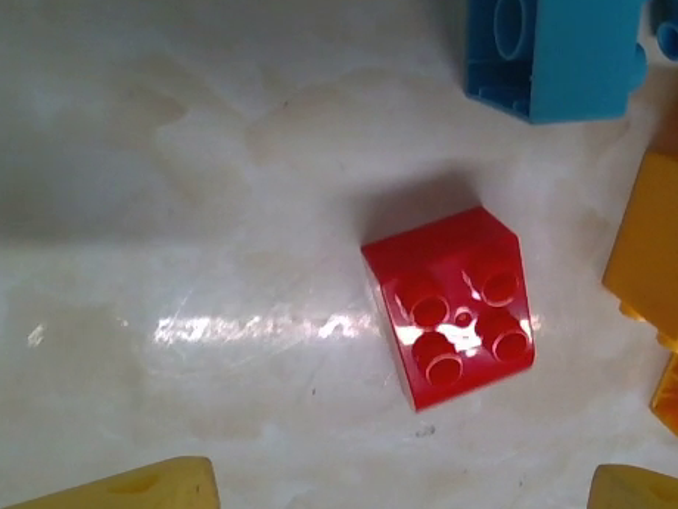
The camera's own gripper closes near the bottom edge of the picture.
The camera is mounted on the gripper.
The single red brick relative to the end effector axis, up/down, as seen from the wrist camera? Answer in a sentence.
Shift 0.4 inches up to line up.
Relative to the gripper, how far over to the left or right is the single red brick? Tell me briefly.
Around 0.4 inches right.
